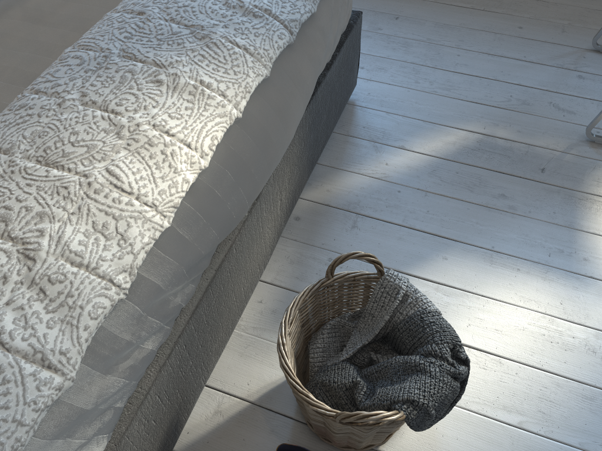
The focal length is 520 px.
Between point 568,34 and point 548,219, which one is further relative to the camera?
point 568,34

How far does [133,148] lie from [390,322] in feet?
1.95

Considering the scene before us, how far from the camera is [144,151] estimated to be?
88 centimetres

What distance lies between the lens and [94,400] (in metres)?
0.74

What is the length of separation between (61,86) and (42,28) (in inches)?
12.5

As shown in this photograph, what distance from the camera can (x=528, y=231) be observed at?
4.91 feet

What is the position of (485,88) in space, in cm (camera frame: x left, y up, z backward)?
(-67, 53, -190)

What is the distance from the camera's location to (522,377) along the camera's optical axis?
123 cm

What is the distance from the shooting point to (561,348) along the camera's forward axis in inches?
50.1

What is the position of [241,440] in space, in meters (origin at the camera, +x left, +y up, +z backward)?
(0.13, -0.46, -1.15)

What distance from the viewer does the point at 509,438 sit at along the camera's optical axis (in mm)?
1148

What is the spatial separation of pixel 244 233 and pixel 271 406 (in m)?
0.41

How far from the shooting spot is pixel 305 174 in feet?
5.01

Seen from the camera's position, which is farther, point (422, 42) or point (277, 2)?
point (422, 42)

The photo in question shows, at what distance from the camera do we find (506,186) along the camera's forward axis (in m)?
1.60

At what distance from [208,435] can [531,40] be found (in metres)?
1.90

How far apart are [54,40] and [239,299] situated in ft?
2.31

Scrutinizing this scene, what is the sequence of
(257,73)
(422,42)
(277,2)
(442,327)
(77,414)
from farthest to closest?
1. (422,42)
2. (277,2)
3. (257,73)
4. (442,327)
5. (77,414)

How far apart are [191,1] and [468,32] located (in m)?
1.39

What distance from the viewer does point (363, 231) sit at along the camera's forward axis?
1.51 m

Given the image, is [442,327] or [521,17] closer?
[442,327]

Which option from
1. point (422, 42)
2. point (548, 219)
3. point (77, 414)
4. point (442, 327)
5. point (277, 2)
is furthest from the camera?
point (422, 42)

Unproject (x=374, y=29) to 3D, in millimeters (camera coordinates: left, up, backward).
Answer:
(-303, 846, -2143)
